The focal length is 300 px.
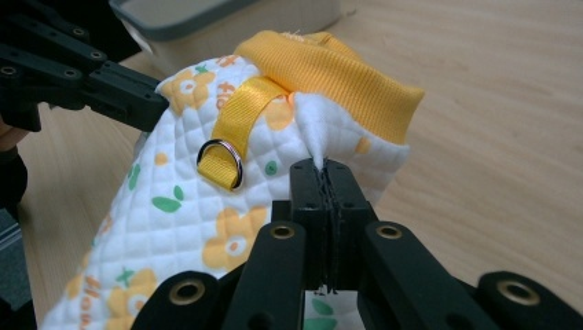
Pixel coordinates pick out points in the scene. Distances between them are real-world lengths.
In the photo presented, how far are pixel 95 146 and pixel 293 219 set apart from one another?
0.333m

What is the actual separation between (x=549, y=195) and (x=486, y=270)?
0.239ft

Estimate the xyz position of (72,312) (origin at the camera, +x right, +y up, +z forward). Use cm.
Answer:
(-7.8, -5.3, 10.6)

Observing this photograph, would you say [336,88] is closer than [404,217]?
Yes

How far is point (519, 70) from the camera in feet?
0.919

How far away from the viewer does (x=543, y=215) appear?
187mm

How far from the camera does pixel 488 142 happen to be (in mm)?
232

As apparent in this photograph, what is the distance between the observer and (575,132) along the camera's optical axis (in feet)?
0.731

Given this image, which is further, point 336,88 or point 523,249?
point 523,249

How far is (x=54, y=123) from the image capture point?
14.91 inches

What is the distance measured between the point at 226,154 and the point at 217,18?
0.771 ft

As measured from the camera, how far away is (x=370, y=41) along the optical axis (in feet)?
1.194

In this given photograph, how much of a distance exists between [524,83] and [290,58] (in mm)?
250

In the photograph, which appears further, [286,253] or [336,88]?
[336,88]

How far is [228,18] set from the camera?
1.011 ft

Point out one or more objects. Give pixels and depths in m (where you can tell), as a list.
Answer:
- collar (330, 68): 0.127 m
- metal ring (222, 161)

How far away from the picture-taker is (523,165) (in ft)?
0.697

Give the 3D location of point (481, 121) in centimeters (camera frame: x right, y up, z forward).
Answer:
(15.9, 3.6, 24.7)
